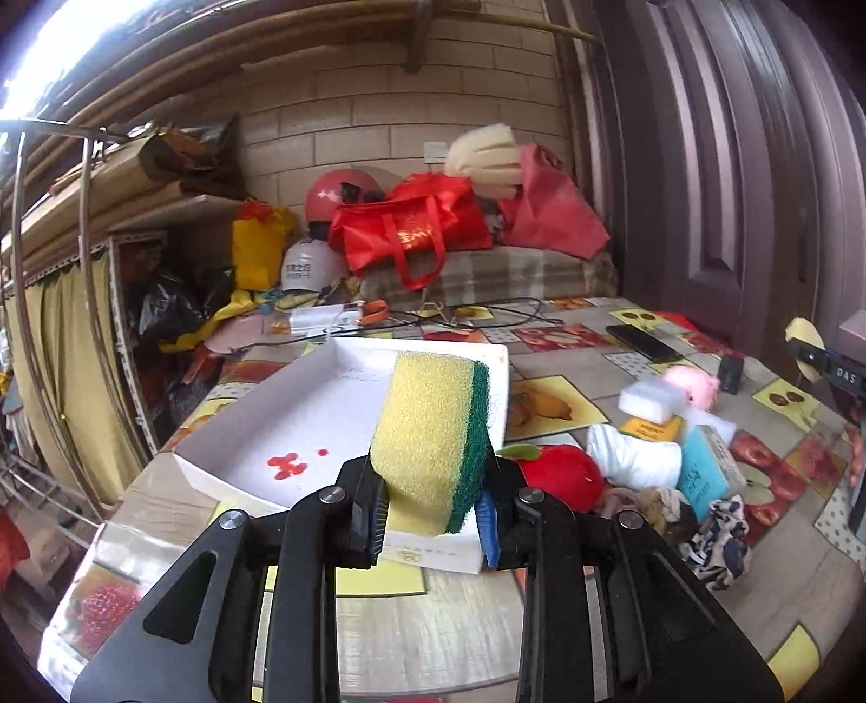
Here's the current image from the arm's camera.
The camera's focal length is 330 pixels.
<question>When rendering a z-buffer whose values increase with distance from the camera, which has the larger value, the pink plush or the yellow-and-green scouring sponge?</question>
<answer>the pink plush</answer>
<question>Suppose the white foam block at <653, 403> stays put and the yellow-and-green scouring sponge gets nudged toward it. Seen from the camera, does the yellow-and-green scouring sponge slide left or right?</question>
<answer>right</answer>
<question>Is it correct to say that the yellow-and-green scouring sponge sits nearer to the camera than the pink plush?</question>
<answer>yes</answer>
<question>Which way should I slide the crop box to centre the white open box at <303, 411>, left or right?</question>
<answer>left</answer>
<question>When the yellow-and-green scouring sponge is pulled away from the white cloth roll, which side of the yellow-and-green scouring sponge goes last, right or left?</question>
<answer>right</answer>
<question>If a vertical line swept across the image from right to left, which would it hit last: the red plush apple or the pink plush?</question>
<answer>the red plush apple</answer>
